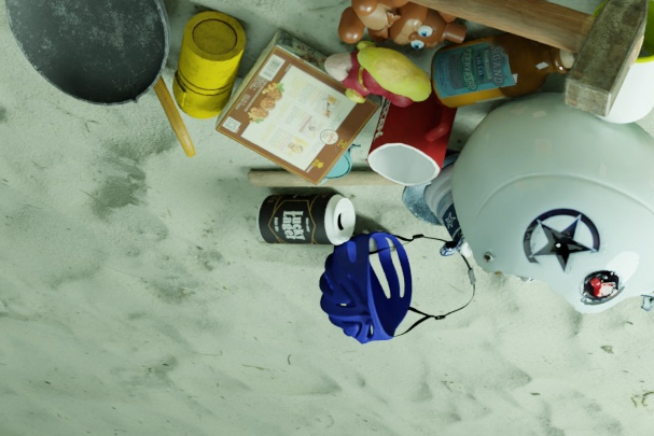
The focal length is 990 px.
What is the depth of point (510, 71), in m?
1.00
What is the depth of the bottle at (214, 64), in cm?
117.5
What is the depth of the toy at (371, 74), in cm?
107.6
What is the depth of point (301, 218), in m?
1.37
